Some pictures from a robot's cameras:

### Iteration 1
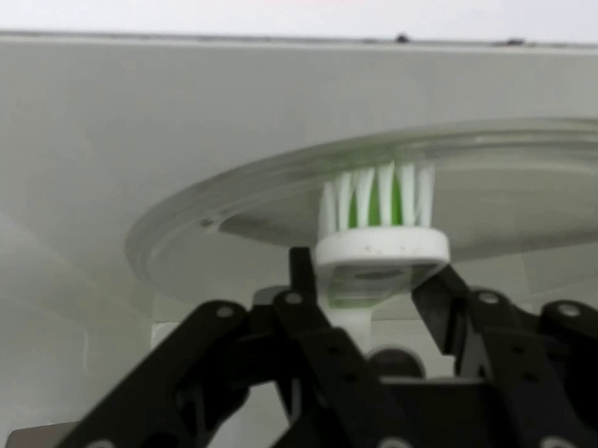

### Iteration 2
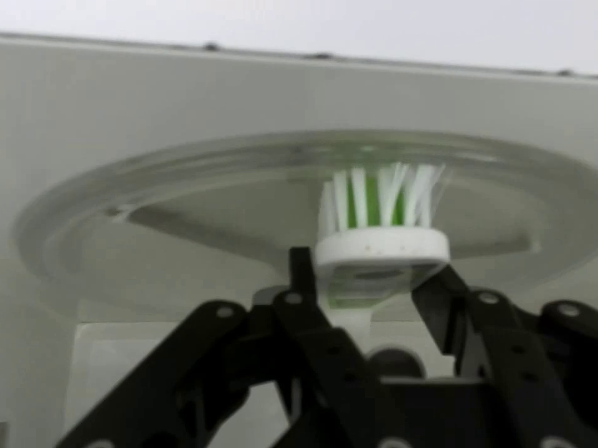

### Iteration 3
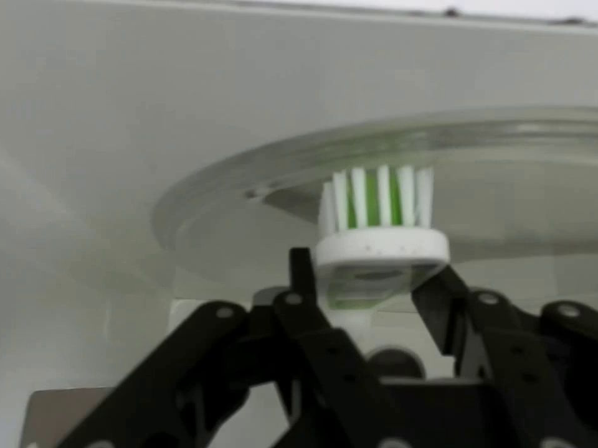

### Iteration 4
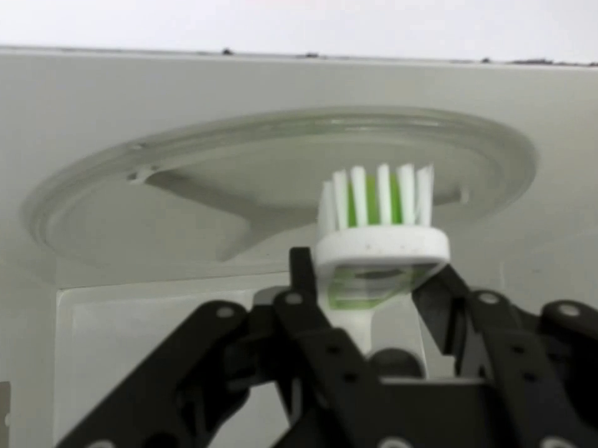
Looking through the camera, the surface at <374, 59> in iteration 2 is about 9.4 cm away.
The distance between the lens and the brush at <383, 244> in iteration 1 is 13.6 cm.
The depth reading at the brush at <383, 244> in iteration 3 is 13.8 cm.
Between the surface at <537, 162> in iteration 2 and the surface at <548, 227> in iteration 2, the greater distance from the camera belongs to the surface at <548, 227> in iteration 2.
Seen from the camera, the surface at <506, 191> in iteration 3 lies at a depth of 16.3 cm.
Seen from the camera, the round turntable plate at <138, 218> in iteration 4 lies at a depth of 23.1 cm.
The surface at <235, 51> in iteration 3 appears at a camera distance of 9.6 cm.
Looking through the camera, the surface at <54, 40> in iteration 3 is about 9.5 cm away.
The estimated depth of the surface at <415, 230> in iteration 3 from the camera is 14.0 cm.
